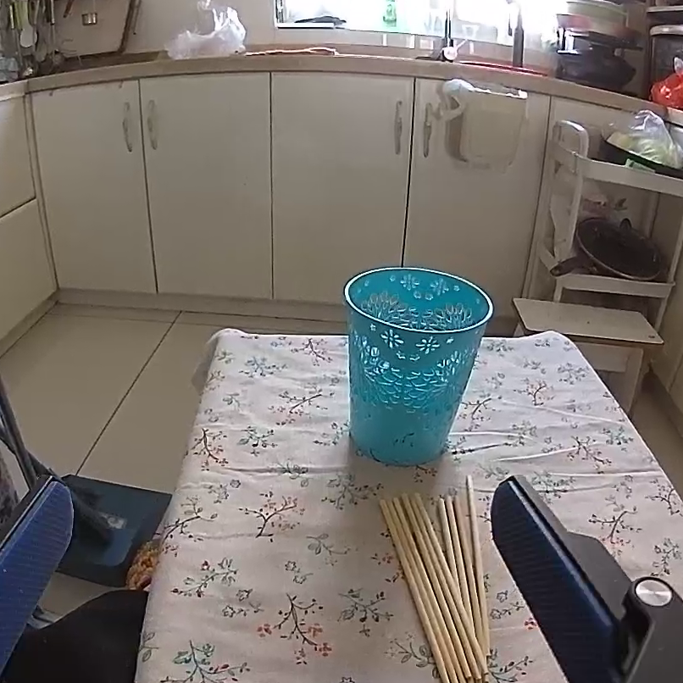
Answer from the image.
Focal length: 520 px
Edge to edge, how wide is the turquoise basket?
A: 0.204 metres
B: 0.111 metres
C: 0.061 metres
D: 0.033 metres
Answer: B
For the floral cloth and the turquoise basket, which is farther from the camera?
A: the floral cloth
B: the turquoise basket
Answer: B
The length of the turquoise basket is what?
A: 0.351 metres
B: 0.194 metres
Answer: B
